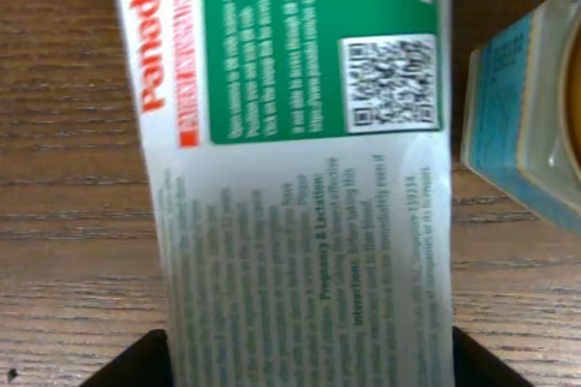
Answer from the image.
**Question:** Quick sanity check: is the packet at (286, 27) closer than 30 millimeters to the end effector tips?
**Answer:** nope

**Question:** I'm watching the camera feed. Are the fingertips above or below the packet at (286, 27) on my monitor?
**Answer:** below

